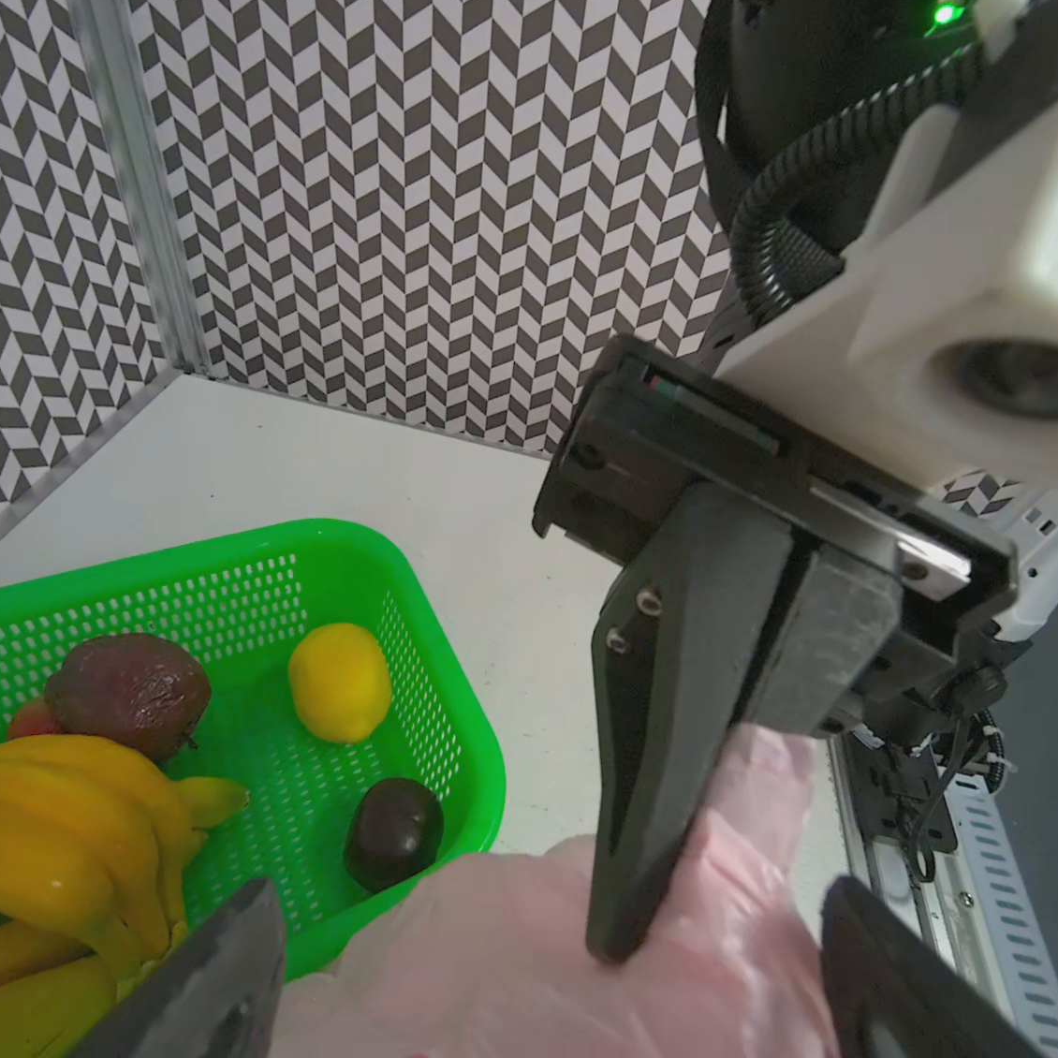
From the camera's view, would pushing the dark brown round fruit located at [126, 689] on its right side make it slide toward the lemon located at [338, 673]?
no
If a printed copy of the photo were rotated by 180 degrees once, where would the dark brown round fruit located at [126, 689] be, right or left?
right
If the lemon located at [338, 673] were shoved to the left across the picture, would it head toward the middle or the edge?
the edge
